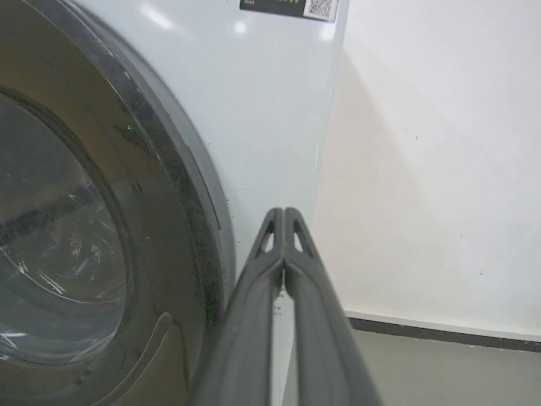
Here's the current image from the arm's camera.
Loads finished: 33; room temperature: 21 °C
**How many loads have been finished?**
33 loads have been finished.

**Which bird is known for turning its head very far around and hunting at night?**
An owl

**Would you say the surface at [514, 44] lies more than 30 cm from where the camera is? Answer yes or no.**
yes

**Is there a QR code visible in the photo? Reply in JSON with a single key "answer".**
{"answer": "yes"}

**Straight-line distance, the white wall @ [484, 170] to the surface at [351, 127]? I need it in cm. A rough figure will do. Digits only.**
35

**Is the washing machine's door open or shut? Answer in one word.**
Shut

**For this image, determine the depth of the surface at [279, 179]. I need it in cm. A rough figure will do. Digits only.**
20

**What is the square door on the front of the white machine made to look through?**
The door on the white machine is round, not square, and you can see into the drum through it.

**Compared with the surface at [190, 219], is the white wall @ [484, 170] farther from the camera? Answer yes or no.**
yes

